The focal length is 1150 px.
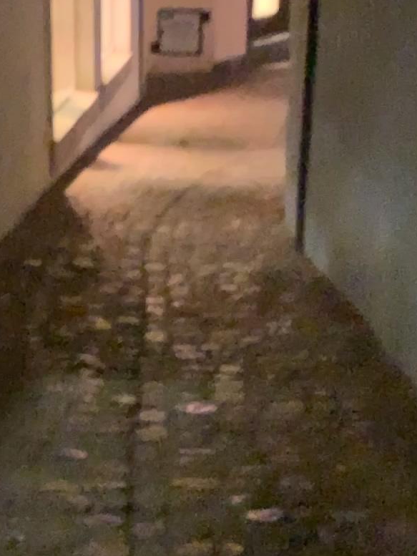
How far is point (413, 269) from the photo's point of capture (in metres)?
3.59

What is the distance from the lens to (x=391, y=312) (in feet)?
12.8

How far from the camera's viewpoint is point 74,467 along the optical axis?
118 inches

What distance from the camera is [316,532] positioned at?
2.68 metres

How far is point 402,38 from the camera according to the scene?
12.1 feet

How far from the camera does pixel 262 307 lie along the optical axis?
14.3 ft

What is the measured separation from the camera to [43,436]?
10.4 feet
